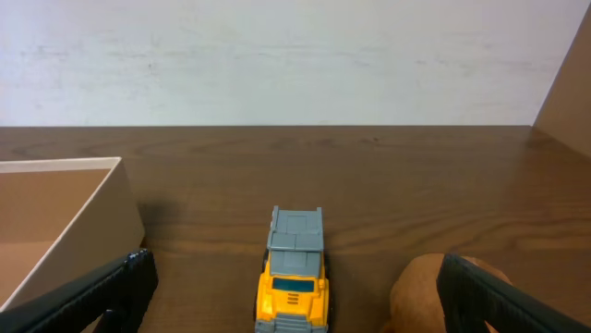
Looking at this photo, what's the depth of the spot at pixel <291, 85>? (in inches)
22.3 in.

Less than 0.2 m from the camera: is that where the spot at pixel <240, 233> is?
No.

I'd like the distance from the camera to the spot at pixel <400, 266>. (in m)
0.308 m.

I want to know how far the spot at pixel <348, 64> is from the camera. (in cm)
54.9 cm.

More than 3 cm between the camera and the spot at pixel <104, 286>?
Yes.

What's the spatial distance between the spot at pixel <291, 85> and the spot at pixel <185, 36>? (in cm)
20.4 cm.

